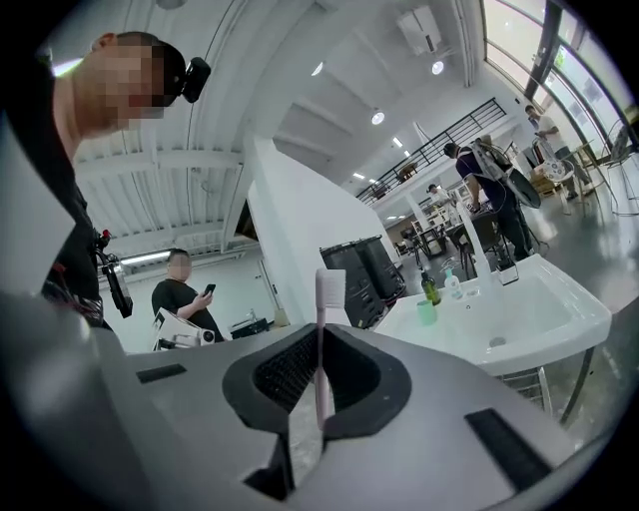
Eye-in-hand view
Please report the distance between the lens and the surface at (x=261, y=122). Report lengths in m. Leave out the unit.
1.13
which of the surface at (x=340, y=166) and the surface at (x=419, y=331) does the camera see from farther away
surface at (x=340, y=166)
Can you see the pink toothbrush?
yes
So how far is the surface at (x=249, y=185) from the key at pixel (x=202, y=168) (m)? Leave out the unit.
not found
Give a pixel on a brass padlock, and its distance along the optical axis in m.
no brass padlock visible
